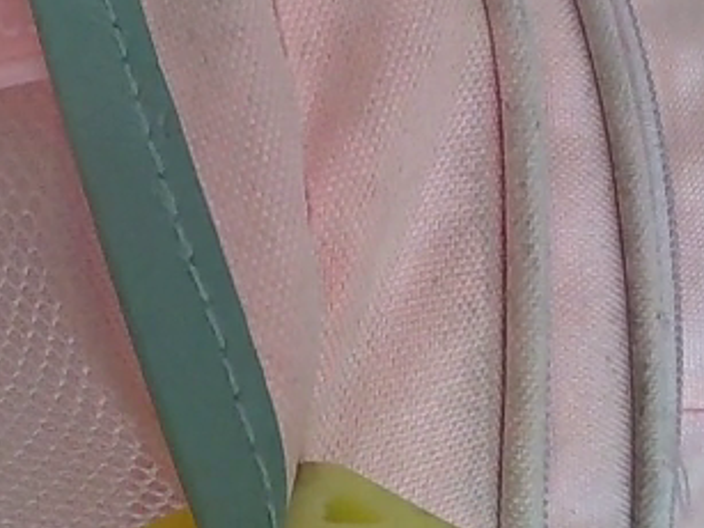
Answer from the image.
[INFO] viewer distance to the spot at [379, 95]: 13 centimetres.
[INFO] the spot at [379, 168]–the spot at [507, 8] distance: 3 centimetres.
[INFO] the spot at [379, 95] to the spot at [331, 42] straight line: 1 centimetre.
